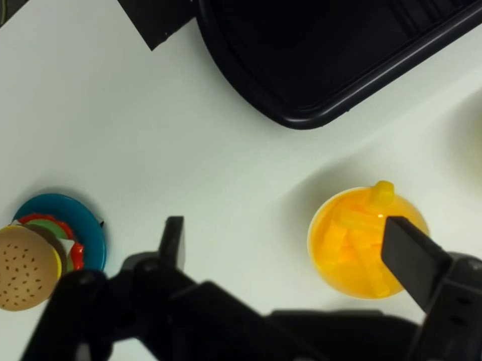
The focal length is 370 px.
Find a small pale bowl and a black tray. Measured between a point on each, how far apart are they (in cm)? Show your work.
Small pale bowl: pixel (313, 233), depth ≈ 27.0 cm
Black tray: pixel (297, 117), depth ≈ 26.0 cm
Gap across the image ≈ 8.4 cm
Depth gap = 27.0 - 26.0 = 1.0 cm
Distance = √(gap across the image² + depth gap²) = √(8.4² + 1.0²) = 8.5 cm
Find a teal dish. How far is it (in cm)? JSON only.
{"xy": [91, 235], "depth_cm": 32.3}
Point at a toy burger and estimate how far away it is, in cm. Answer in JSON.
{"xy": [18, 267], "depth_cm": 27.9}
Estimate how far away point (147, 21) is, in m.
0.303
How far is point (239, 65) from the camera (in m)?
0.267
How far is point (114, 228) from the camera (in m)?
0.331
